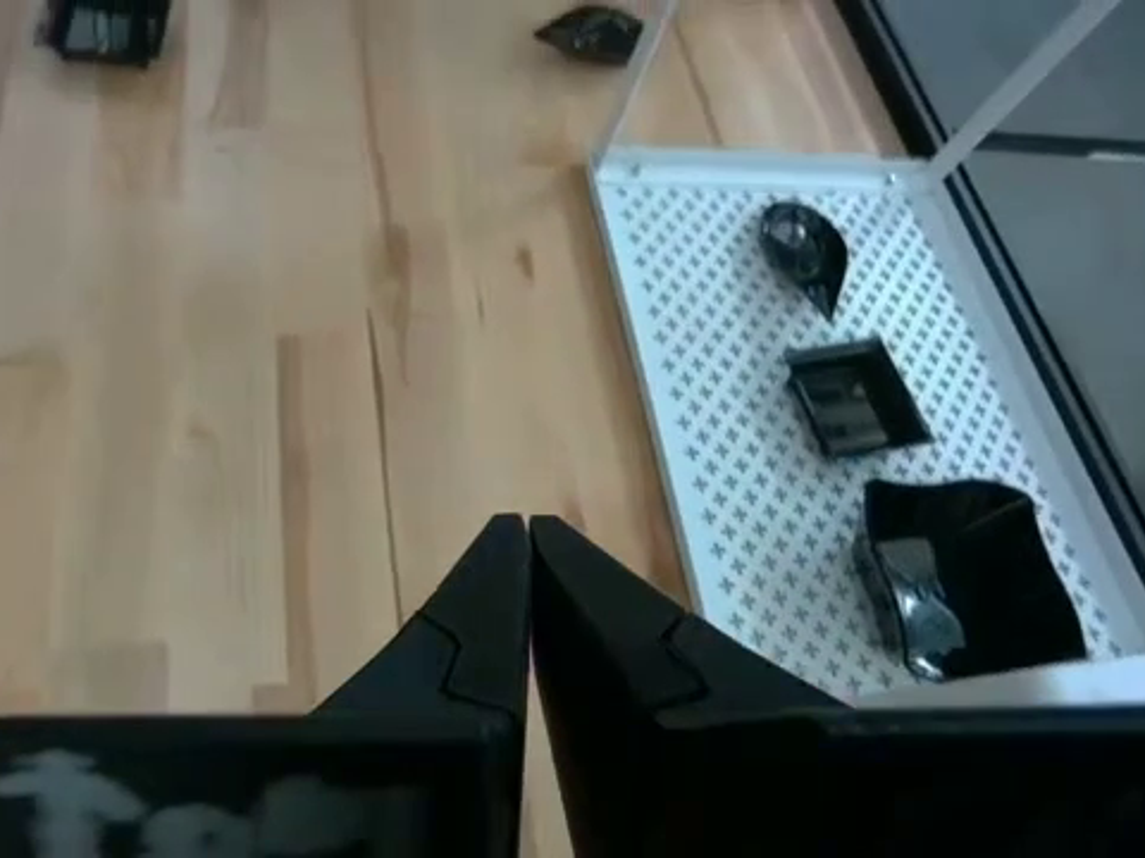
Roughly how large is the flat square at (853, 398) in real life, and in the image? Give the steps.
Actual span ~ 5.8 cm
Endpoints: (827, 346), (879, 450)
Apparent span = sqrt((879 - 827)**2 + (450 - 346)**2) = 116 px
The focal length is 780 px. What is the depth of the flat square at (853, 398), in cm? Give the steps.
Depth = focal length * actual span / apparent span = 780 * 5.8 / 116 = 39.0 cm
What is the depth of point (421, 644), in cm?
6.9
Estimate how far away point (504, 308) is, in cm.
38.9
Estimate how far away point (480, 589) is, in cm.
8.0
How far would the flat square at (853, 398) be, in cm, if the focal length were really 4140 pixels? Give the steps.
Depth = focal length * actual span / apparent span = 4140 * 5.8 / 116 = 207.0 cm
